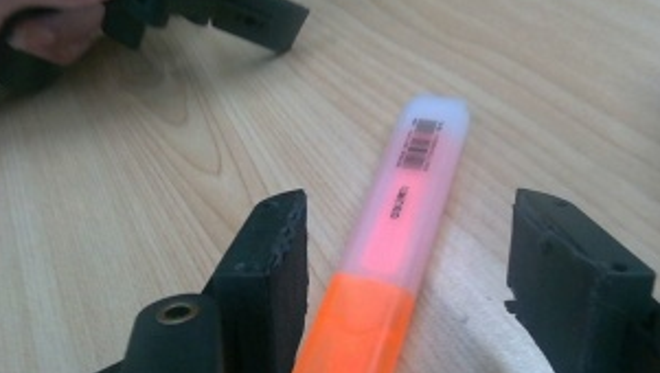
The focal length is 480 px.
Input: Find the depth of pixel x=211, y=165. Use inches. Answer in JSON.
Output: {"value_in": 7.7}
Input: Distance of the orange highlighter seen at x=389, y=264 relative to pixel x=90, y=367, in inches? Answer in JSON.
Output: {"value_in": 3.8}
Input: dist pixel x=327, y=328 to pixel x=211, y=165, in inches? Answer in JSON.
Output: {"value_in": 3.7}
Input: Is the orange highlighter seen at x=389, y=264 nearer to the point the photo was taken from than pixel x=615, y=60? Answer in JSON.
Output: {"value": true}
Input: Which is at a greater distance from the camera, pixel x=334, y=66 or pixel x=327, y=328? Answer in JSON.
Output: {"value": "pixel x=334, y=66"}
